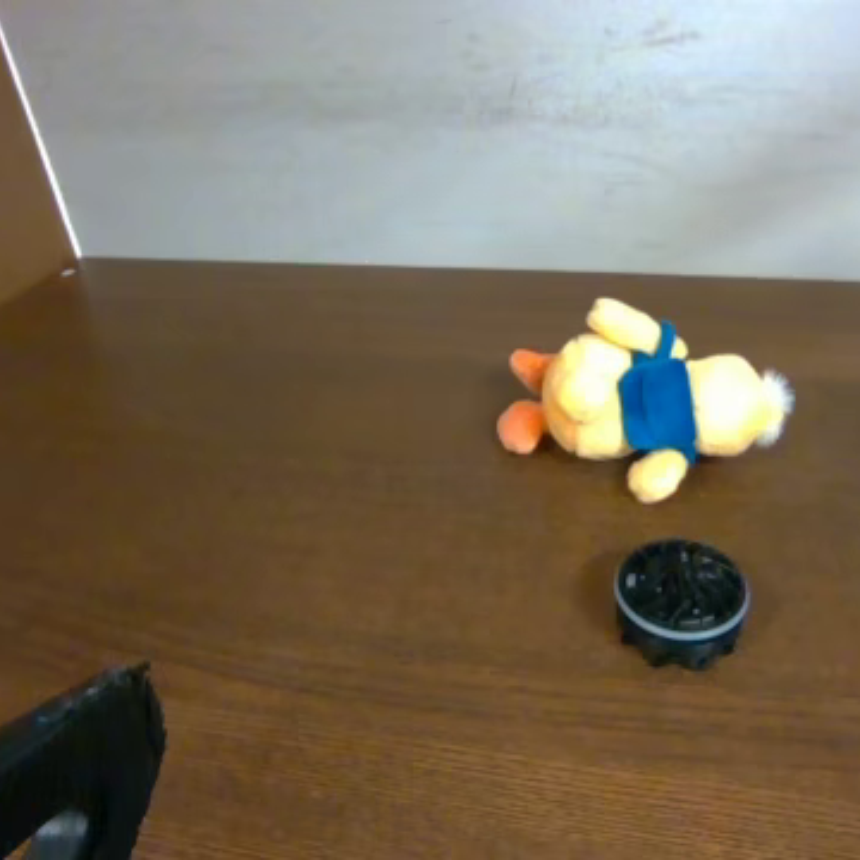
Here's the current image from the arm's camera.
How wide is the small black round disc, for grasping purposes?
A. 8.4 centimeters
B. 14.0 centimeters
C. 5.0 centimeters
C.
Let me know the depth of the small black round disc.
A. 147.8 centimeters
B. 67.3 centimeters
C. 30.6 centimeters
C.
